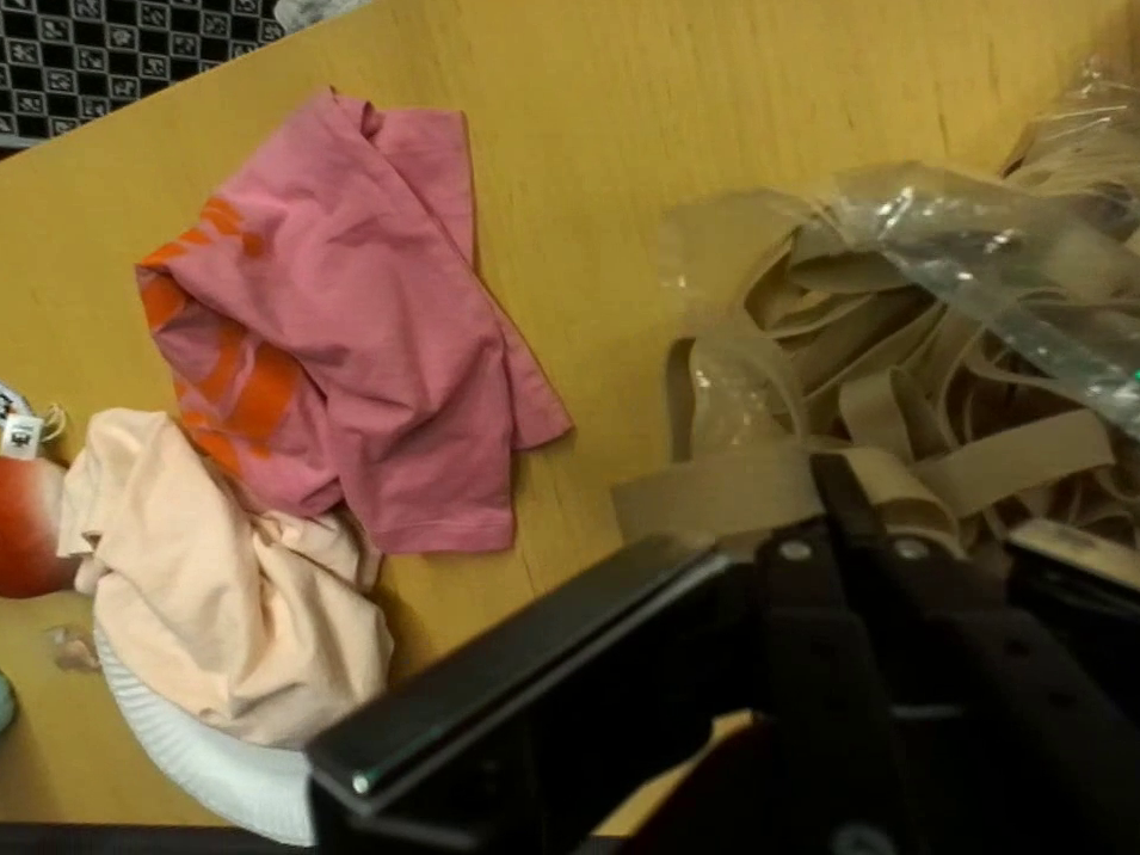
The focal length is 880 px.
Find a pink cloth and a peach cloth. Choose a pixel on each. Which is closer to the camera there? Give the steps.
Pink cloth: pixel (363, 387), depth ≈ 38.6 cm
Peach cloth: pixel (241, 623), depth ≈ 43.3 cm
Compare the depths: 38.6 < 43.3
Closer: pink cloth
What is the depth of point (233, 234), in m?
0.376
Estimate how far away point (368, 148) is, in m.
0.385
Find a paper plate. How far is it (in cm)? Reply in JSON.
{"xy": [246, 779], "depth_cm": 57.9}
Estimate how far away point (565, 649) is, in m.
0.101
